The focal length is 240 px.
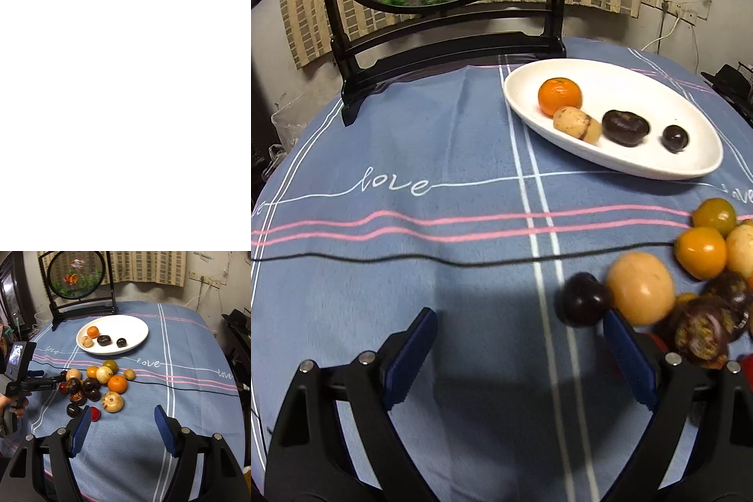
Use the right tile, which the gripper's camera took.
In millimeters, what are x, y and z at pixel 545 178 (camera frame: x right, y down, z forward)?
(34, -57, 179)

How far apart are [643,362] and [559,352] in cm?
6.0

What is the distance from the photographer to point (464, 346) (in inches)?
4.93

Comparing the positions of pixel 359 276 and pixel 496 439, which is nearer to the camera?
pixel 496 439

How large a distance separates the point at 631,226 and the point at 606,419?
132mm

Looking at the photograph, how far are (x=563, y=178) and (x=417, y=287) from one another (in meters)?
0.134

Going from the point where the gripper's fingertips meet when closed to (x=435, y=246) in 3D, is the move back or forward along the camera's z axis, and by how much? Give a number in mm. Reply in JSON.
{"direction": "forward", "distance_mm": 22}

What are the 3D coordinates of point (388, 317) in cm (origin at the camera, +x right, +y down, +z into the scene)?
(-7.1, 4.1, 13.3)

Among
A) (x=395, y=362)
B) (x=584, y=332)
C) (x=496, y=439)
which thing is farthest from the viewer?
(x=584, y=332)

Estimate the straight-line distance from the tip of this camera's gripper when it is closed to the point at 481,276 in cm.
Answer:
3.0

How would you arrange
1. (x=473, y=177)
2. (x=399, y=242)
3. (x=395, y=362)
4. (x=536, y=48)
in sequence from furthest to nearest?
(x=536, y=48), (x=473, y=177), (x=399, y=242), (x=395, y=362)

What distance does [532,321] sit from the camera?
132mm

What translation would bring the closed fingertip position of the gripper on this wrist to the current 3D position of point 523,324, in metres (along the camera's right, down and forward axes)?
(0.003, 0.011, 0.001)

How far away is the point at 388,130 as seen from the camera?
0.226 meters

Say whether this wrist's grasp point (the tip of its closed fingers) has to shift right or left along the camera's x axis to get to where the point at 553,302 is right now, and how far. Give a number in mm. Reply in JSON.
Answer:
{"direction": "right", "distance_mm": 21}

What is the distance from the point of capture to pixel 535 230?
0.157 m

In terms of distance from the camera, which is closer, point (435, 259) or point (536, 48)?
point (435, 259)

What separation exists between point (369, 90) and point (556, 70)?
0.318 meters

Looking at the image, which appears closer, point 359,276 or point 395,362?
point 395,362

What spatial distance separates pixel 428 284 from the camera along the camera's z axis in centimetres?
13.9

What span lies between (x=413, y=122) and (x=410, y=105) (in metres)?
0.053

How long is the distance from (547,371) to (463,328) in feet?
0.176

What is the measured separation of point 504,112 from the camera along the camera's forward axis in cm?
22.2

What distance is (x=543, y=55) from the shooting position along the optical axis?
29.6 cm

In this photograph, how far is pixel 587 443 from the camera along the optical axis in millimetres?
93

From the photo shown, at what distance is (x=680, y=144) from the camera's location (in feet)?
0.563

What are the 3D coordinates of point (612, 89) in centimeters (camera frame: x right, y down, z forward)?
(14.7, -22.1, 24.2)
